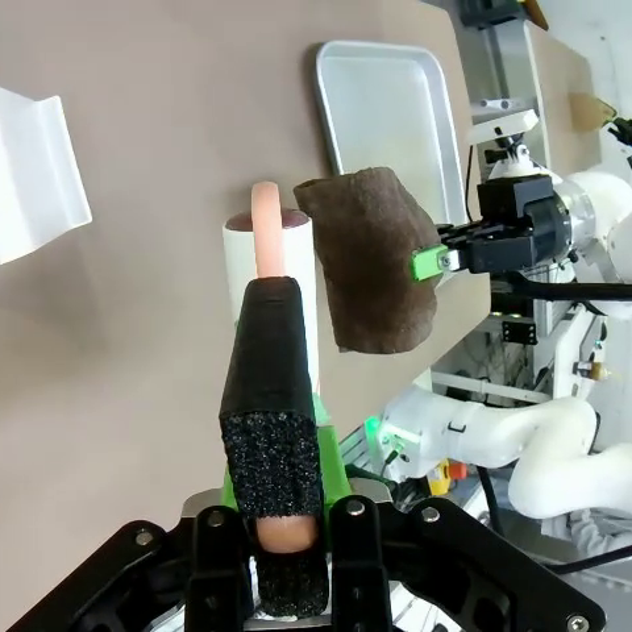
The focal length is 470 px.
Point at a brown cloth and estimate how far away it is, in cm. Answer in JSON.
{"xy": [371, 224], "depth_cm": 36.3}
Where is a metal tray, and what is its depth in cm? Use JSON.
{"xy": [383, 95], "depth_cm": 60.2}
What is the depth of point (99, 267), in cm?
37.3
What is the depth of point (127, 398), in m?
0.407
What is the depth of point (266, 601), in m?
0.106
